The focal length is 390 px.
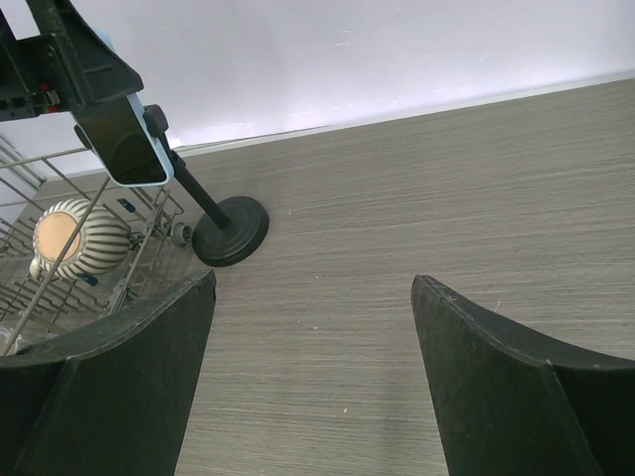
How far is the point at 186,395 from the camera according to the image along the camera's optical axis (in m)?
0.120

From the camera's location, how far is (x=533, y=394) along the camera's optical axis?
67 mm

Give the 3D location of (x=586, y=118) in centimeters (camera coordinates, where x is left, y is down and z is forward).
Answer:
(-32.4, -14.4, 46.4)

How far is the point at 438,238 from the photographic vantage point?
431 mm

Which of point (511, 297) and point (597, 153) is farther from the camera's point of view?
point (597, 153)

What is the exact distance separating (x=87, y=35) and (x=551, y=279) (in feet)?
1.469

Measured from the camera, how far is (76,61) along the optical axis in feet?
0.909

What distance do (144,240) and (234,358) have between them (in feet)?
0.576

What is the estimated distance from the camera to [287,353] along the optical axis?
406 mm

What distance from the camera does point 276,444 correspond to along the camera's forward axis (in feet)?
1.164

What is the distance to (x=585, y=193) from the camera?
406mm

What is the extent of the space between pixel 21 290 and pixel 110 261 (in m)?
0.292

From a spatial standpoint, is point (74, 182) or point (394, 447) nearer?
point (394, 447)

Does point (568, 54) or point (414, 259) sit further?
point (568, 54)

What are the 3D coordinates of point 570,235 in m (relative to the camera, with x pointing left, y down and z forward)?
(-0.250, -0.002, 0.384)

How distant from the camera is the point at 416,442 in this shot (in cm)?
31.9

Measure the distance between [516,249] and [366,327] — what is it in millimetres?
172
